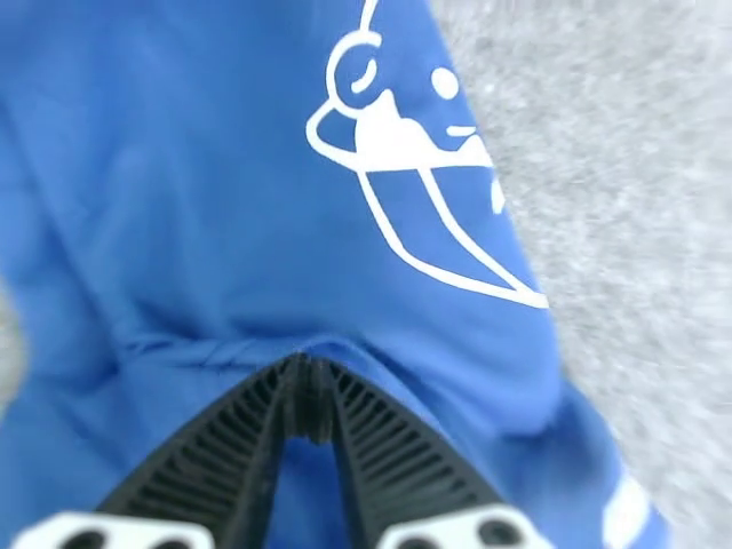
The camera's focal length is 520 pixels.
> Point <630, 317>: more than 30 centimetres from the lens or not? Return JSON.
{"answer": false}
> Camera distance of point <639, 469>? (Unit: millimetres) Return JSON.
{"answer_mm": 196}
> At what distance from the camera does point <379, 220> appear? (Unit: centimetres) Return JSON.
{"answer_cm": 18.1}
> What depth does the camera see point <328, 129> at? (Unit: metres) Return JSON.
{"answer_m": 0.187}
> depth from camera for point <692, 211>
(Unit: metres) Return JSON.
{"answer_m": 0.213}
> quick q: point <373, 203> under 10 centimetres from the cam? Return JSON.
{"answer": false}
